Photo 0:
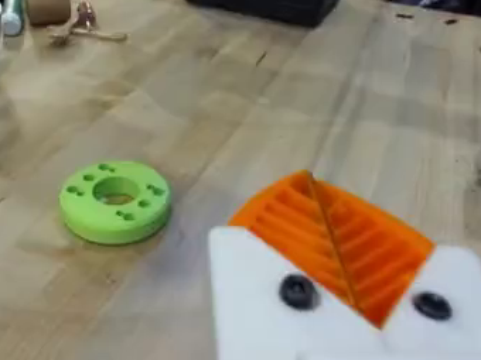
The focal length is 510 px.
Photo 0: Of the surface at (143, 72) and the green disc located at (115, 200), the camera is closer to the green disc located at (115, 200).
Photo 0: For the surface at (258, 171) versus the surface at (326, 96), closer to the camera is the surface at (258, 171).
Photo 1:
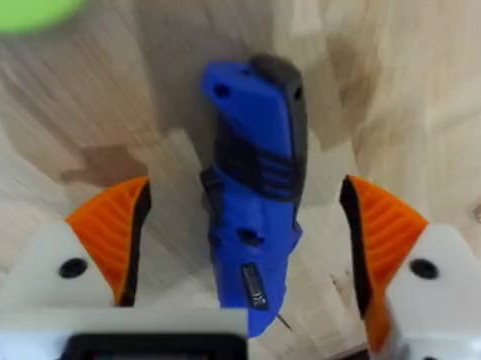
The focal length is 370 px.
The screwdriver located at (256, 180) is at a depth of nineteen centimetres.
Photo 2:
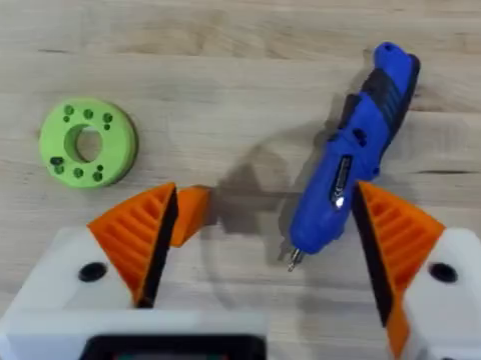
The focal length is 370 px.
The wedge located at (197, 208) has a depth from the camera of thirty-two centimetres.
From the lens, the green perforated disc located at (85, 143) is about thirty-eight centimetres away.
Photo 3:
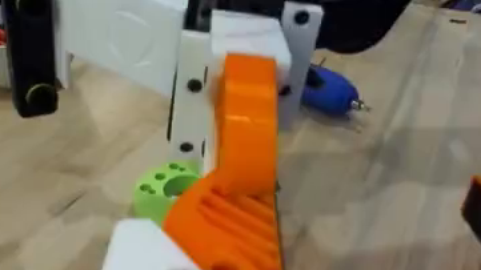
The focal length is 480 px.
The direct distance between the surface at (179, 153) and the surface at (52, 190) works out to twenty-two centimetres.
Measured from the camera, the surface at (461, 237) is forty centimetres away.
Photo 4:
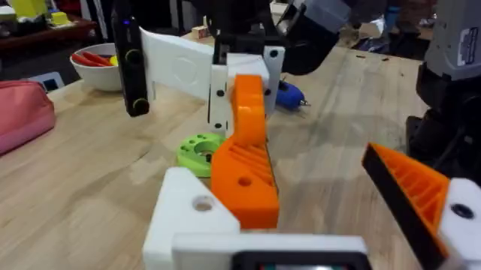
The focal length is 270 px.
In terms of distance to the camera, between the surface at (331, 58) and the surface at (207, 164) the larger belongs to the surface at (331, 58).
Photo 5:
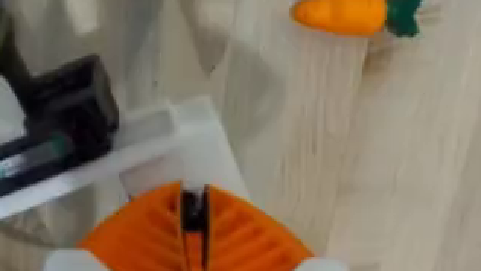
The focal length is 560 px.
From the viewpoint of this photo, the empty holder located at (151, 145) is eighteen centimetres away.
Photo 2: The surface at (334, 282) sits thirty-six centimetres from the camera.
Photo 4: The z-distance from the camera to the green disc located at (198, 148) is forty-three centimetres.
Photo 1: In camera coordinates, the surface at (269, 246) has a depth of twenty centimetres.
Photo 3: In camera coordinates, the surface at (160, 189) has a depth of forty-one centimetres.
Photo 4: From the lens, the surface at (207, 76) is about twenty-nine centimetres away.
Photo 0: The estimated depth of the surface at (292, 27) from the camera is seventy-eight centimetres.
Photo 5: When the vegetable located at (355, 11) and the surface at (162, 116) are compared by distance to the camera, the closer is the surface at (162, 116).
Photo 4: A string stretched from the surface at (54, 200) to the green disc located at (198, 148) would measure twenty centimetres.
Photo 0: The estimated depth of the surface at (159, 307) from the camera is thirty-five centimetres.
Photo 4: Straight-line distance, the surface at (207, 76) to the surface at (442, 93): thirty-one centimetres.
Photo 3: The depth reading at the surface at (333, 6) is thirty-two centimetres.
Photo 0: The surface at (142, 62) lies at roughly sixty-five centimetres from the camera.
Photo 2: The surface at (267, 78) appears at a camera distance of thirty-six centimetres.
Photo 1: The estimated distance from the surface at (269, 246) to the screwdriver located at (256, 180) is four centimetres.
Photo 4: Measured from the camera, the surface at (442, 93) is thirty-six centimetres away.
